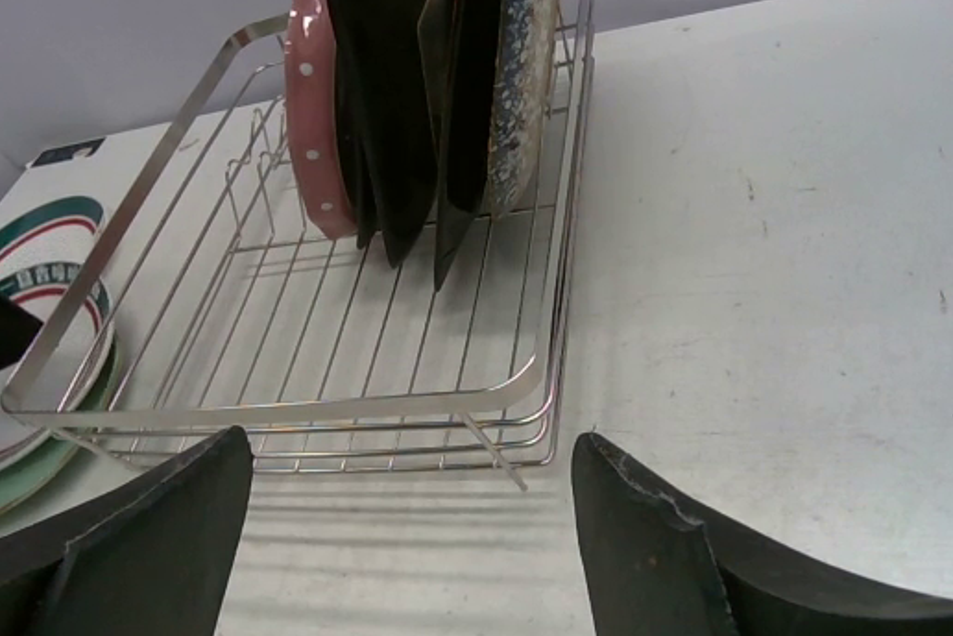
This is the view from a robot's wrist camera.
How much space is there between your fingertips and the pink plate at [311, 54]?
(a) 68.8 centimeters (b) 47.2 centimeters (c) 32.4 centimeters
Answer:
(c)
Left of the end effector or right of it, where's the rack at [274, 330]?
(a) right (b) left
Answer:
(b)
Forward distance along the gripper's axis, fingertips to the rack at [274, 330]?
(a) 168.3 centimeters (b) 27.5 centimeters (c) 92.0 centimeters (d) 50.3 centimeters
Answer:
(b)
